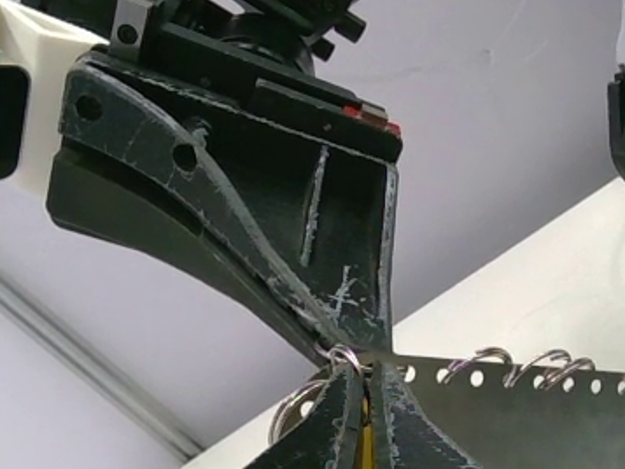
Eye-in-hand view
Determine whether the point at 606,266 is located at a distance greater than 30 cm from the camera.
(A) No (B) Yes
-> B
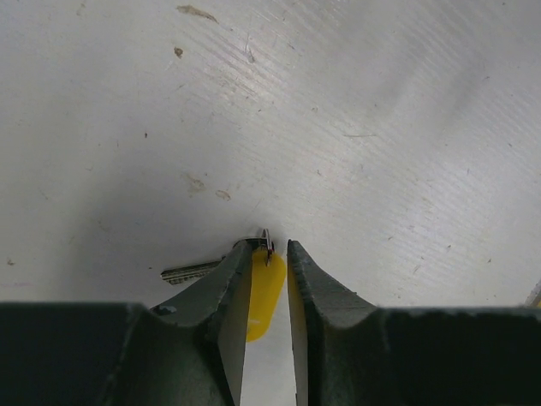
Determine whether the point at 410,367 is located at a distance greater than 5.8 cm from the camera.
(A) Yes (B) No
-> B
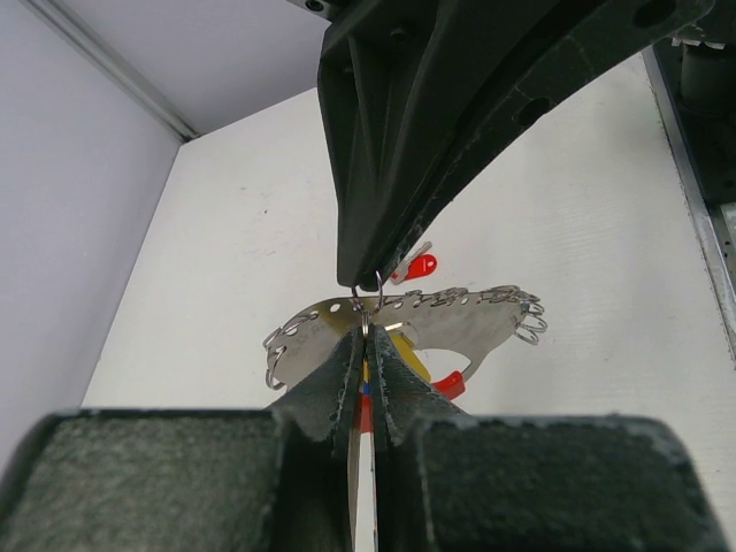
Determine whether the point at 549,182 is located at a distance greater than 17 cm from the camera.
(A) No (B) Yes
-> B
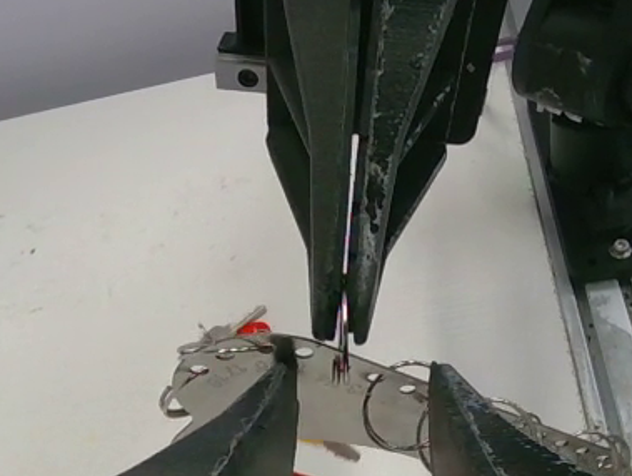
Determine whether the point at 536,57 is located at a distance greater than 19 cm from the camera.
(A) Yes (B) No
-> A
